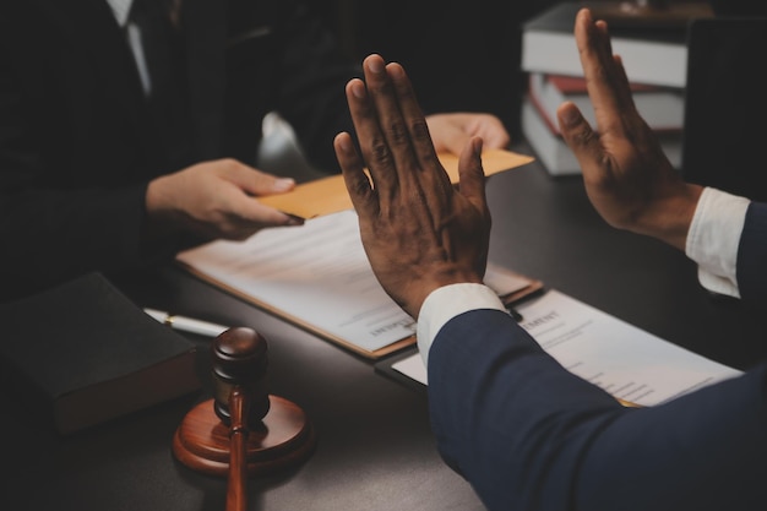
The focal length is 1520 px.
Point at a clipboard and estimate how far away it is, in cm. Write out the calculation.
Position in the image: (324, 266)
Endpoints: (184, 268), (537, 281)
Size in the image = sqrt((537 - 184)^2 + (281 - 268)^2) = 353 px
Real size ≈ 33.1 cm
Depth = focal length * real size / size in the image = 1520 * 33.1 / 353 = 142.5 cm
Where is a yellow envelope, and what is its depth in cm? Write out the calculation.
Position in the image: (340, 196)
Endpoints: (259, 201), (531, 157)
Size in the image = sqrt((531 - 259)^2 + (201 - 157)^2) = 276 px
Real size ≈ 24.8 cm
Depth = focal length * real size / size in the image = 1520 * 24.8 / 276 = 136.6 cm
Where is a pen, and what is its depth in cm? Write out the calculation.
Position in the image: (186, 324)
Endpoints: (143, 310), (228, 329)
Size in the image = sqrt((228 - 143)^2 + (329 - 310)^2) = 87 px
Real size ≈ 7.6 cm
Depth = focal length * real size / size in the image = 1520 * 7.6 / 87 = 132.8 cm
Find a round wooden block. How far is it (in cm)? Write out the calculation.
Position in the image: (261, 446)
Endpoints: (173, 444), (314, 436)
Size in the image = sqrt((314 - 173)^2 + (444 - 436)^2) = 141 px
Real size ≈ 10.8 cm
Depth = focal length * real size / size in the image = 1520 * 10.8 / 141 = 116.4 cm
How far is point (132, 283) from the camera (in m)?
1.469
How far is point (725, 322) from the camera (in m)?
1.362
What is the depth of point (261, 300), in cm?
139.8
